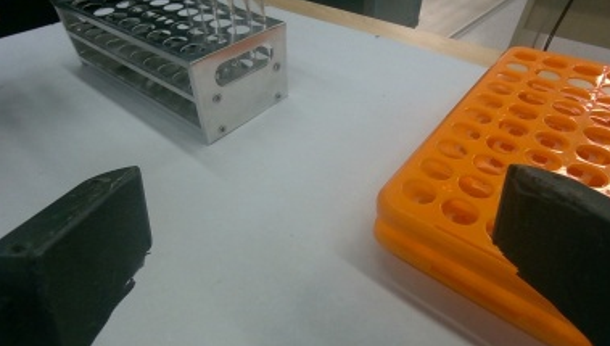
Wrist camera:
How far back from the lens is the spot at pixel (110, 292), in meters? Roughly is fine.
0.07m.
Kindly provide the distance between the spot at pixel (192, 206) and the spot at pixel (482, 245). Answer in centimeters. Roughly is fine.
18cm.
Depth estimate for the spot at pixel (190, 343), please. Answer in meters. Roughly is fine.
0.18m.
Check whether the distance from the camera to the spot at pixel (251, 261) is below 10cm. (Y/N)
N.
